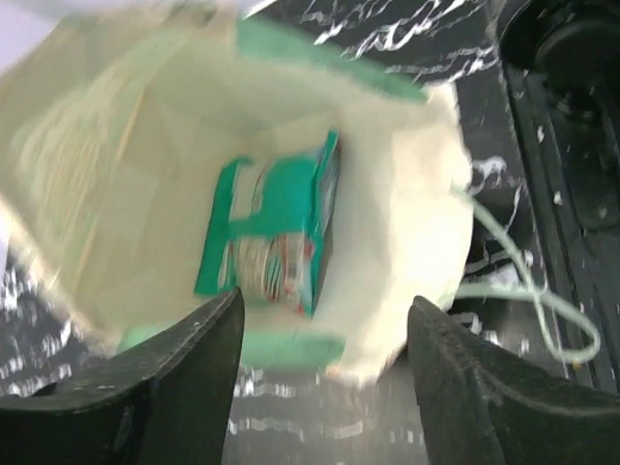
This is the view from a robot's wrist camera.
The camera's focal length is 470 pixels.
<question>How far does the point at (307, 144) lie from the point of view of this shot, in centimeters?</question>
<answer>Estimated at 39.8 centimeters.</answer>
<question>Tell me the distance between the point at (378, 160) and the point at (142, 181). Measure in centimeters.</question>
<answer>About 21.7 centimeters apart.</answer>
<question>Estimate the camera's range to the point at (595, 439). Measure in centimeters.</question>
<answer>About 4.4 centimeters from the camera.</answer>
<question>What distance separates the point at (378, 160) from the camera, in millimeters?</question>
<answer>It's about 315 millimeters away.</answer>
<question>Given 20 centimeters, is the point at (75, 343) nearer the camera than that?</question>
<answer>no</answer>
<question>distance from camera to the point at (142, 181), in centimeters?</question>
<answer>Somewhere near 41.6 centimeters.</answer>
